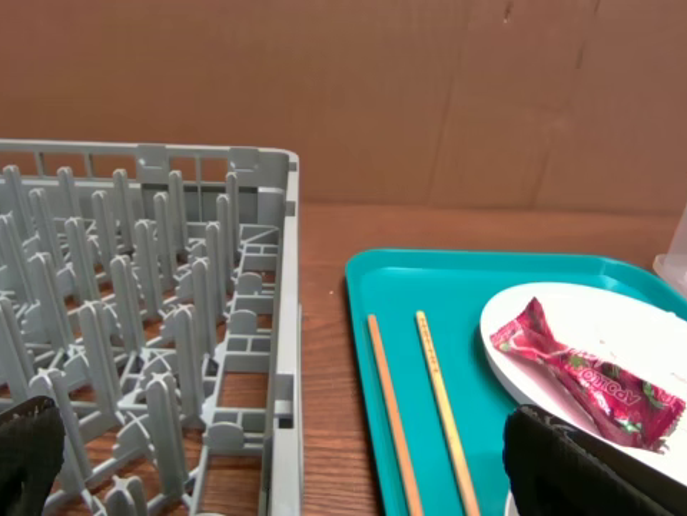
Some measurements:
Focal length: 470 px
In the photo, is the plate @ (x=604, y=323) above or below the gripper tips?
above
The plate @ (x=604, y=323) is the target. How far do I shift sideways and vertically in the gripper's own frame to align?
right 26.8 centimeters / down 14.7 centimeters
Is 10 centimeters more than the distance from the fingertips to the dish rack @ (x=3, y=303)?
no
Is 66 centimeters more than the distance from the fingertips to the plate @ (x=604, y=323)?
yes
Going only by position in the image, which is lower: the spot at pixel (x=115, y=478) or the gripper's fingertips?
the spot at pixel (x=115, y=478)
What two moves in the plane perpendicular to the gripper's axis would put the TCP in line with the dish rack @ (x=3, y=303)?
left 15.2 centimeters / down 5.9 centimeters
